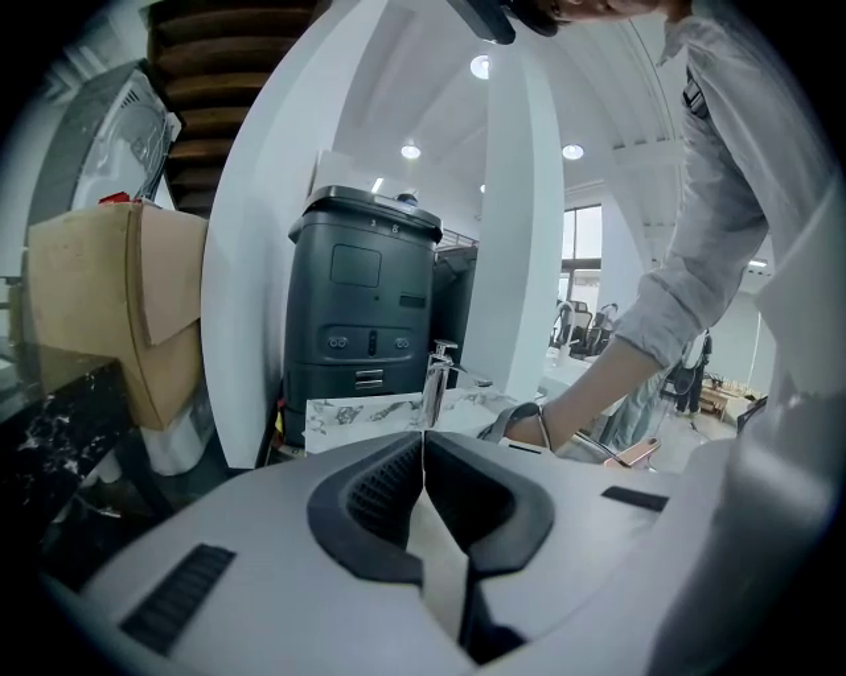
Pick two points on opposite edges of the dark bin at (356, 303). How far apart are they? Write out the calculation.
Real size ≈ 53.4 cm
Edges: (287, 312), (430, 328)
Apparent size = √((430 - 287)² + (328 - 312)²) = 144 px
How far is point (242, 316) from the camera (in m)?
0.50
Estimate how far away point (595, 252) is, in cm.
359.9
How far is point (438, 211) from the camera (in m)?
4.17
